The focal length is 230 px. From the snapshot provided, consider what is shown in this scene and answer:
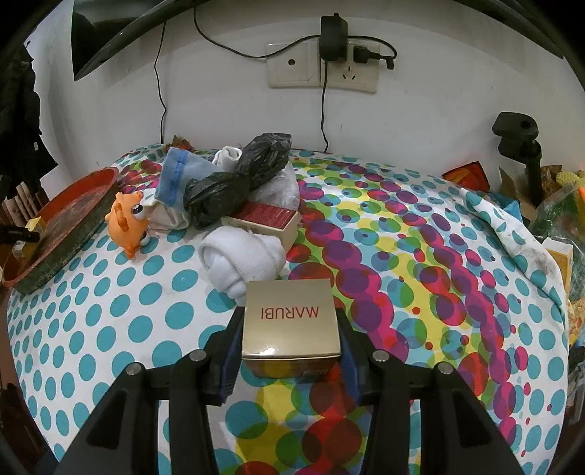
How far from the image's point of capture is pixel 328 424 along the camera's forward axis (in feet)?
0.320

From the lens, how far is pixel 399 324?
13.8cm

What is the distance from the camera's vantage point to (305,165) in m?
0.321

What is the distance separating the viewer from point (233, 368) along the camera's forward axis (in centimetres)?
8.2

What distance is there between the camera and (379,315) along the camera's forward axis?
146 millimetres

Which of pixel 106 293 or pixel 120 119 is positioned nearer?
pixel 106 293

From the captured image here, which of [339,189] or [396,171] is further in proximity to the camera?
[396,171]

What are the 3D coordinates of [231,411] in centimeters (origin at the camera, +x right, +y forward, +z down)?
(-3.3, 10.4, 9.3)

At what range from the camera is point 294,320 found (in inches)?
3.92

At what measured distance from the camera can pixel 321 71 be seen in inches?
9.84

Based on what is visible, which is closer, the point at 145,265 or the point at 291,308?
the point at 291,308

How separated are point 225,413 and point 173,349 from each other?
0.193ft

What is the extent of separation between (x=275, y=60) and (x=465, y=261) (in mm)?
375

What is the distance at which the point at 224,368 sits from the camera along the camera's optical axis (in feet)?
0.232

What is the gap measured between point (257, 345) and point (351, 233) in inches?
5.91

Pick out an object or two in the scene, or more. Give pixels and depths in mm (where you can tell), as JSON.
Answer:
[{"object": "red-topped box", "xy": [267, 219], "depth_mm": 180}, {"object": "blue cloth", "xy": [179, 172], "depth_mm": 173}, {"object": "yellow box", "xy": [35, 223]}, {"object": "gold MARUBI box", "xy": [291, 322], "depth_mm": 99}, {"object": "black clamp stand", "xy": [519, 146]}, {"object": "orange toy fish", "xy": [128, 219], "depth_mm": 175}]

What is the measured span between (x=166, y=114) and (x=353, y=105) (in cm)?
39.9

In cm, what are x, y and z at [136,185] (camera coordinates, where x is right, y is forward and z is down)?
(-27.6, 32.6, -12.1)
